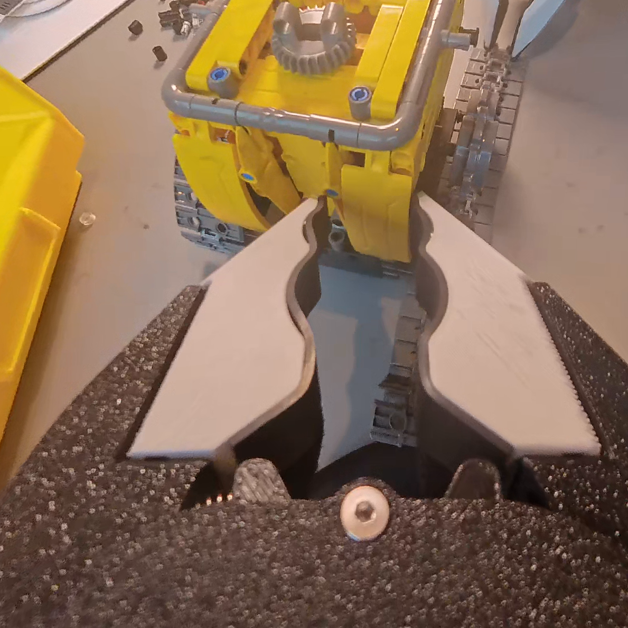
Q: If you stretched a string from the point at x=57, y=380 straight to the point at x=576, y=563, how long would it be?
Options: 0.255 m | 0.521 m
A: 0.255 m
Q: Estimate, in the real 3D scene, the distance from the point at x=599, y=449 to the point at x=409, y=409.
Options: 0.060 m | 0.128 m | 0.029 m | 0.014 m
A: 0.128 m
Q: Could you estimate how far the point at x=576, y=563 is from the camera?
Options: 0.188 m | 0.096 m | 0.025 m | 0.049 m
A: 0.049 m
Q: For this image, determine the depth of the point at x=155, y=190.
Options: 0.274 m | 1.041 m | 0.534 m
A: 0.274 m
Q: How much farther from the viewer is the point at x=57, y=380 than the point at x=228, y=221?
Options: 0.270 m | 0.070 m | 0.530 m | 0.138 m
A: 0.070 m
Q: Is the point at x=409, y=409 or the point at x=186, y=77 the nearer one?
Options: the point at x=409, y=409 | the point at x=186, y=77
A: the point at x=186, y=77
